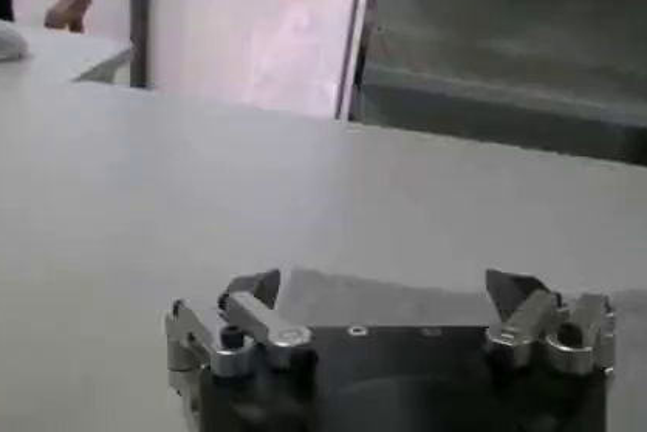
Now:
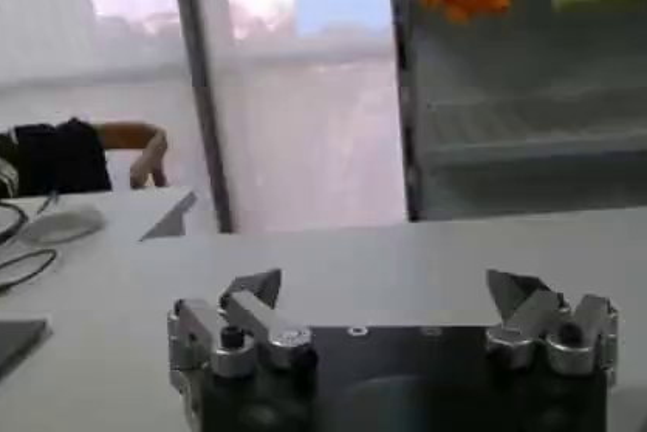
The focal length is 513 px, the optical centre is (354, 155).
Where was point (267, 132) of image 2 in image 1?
[202, 14]
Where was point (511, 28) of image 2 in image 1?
out of view
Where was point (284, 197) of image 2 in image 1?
[206, 86]
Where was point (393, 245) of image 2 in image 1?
[348, 140]
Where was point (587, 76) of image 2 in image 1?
[531, 38]
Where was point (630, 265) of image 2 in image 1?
[564, 200]
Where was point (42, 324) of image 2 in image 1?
out of view
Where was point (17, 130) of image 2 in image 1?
out of view
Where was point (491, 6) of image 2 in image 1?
out of view
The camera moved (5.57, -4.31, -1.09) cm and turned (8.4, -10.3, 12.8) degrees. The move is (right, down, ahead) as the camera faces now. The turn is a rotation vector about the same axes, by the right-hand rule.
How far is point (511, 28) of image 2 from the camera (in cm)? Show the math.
Same point in image 1: out of view, so can't triangulate
Depth by eye ~ 142.6 cm
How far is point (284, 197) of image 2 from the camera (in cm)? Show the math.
Same point in image 1: (206, 86)
Lens distortion: small
Without the rotation = (206, 86) rotated by (-8.4, 10.3, -12.8) degrees = (299, 185)
Shift in x = 299 - 284 = 15 px
Pixels from centre = 299 - 354 = -55 px
Depth = (focal length * move right - pixels from centre * move ahead) / shift = (513 * 5.57 - (-55) * (-1.09)) / 15 = (2857.41 - 59.95) / 15 = 2797.46 / 15 = 186.5 cm
